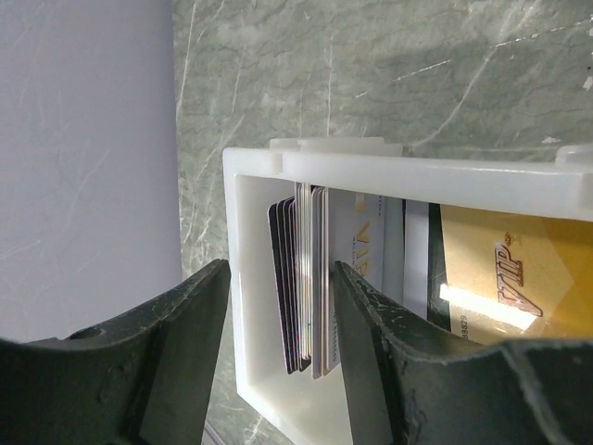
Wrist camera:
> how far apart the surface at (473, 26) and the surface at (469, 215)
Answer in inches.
3.0 inches
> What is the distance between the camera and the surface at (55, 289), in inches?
13.1 inches
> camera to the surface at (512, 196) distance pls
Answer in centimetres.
7.5 centimetres
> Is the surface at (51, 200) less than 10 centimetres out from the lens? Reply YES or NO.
NO
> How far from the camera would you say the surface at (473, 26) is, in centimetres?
14.4 centimetres
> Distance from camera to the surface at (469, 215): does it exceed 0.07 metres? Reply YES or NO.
YES
